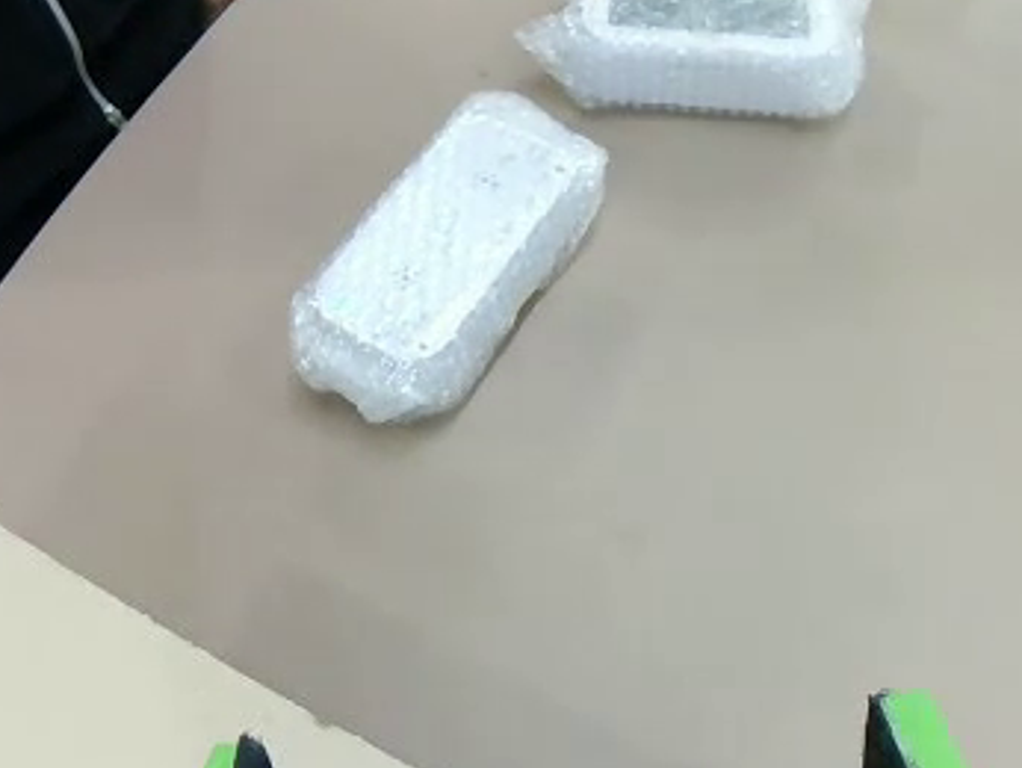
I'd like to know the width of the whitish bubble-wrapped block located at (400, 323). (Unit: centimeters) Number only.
8.4

